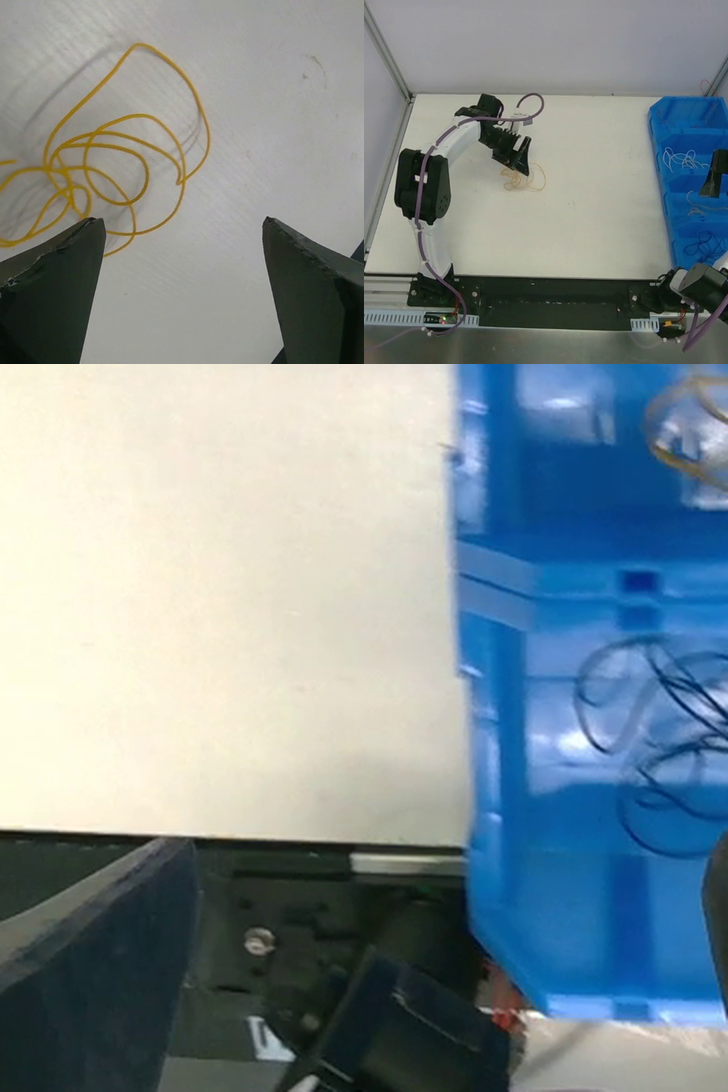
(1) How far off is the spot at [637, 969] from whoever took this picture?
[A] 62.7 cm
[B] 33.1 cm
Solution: [B] 33.1 cm
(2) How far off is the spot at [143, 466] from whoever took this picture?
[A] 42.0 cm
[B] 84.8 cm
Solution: [A] 42.0 cm
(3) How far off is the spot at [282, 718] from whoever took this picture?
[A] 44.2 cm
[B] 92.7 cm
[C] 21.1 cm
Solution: [A] 44.2 cm
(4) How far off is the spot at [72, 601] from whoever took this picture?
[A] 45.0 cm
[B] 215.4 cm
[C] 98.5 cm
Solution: [A] 45.0 cm
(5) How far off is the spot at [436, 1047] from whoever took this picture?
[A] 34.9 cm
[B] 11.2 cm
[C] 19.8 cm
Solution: [A] 34.9 cm
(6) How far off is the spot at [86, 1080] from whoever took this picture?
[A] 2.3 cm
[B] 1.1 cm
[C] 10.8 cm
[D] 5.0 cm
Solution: [C] 10.8 cm
